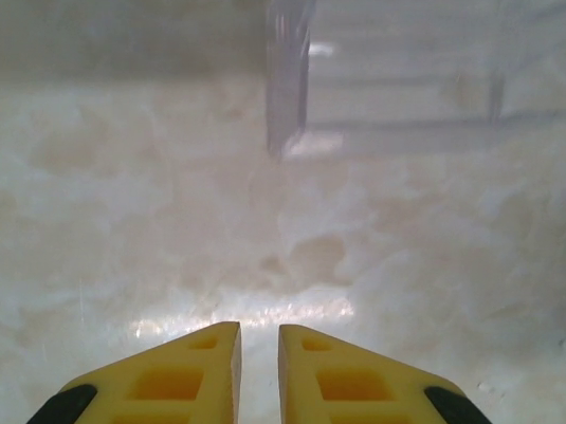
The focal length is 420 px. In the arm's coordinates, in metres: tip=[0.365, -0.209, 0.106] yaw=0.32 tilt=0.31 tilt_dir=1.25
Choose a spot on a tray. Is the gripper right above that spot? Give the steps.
Tray: at (434, 52)
Going straight down, the gripper lands at: (220, 227)
Error right in the picture ≈ 0.092 m
Error up in the picture ≈ 0.076 m
Picture right, in the arm's axes = (cos(yaw), sin(yaw)) = (cos(0.32), sin(0.32)) = (0.949, 0.315)
Picture up, in the arm's axes = (-sin(yaw), cos(yaw)) = (-0.315, 0.949)
Move = error right × picture right + error up × picture up = 0.092 × (0.949, 0.315) + 0.076 × (-0.315, 0.949) = (0.063, 0.101) m
Goal = tip + move = (0.365, -0.209) + (0.063, 0.101) = (0.428, -0.108) m
Length of the move = √(0.063² + 0.101²) = 0.119 m
Lined up (within 0.02 m)? 0.119 ≥ 0.02, so no
